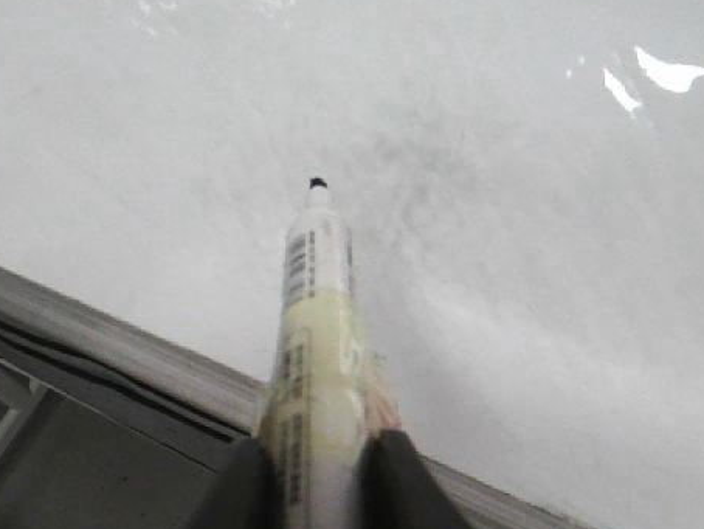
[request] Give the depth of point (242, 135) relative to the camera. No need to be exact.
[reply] 24 cm
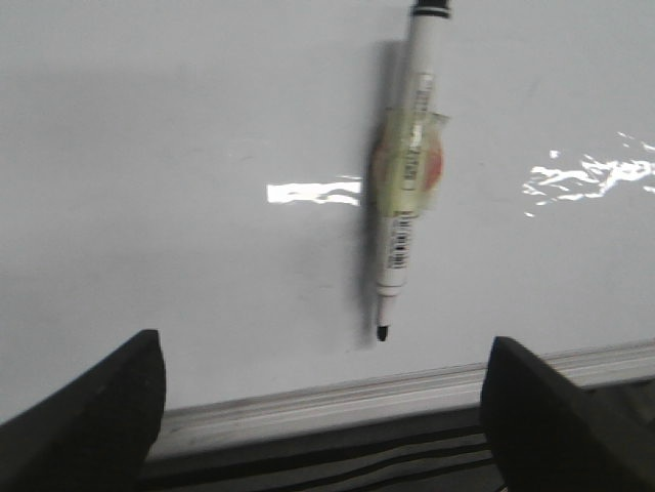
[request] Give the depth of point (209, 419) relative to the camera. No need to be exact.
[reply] 22 cm
